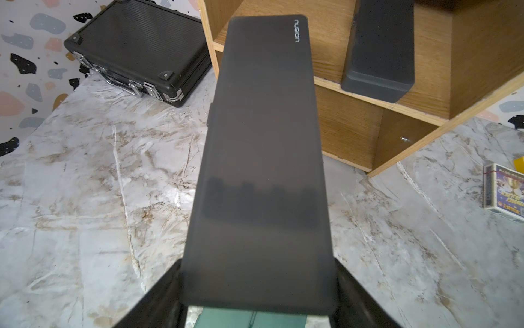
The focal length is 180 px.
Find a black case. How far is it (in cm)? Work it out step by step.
Position in the image: (140, 42)
Edges: (83, 26), (205, 72)
Size in pixels = sqrt((205 - 83)**2 + (72 - 26)**2) = 130 px
True size ~ 31.1 cm
Distance = focal length * true size / size in pixels = 180 * 31.1 / 130 = 43.1 cm
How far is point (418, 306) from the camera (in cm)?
28.3
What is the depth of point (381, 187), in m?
0.353
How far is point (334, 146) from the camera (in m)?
0.361
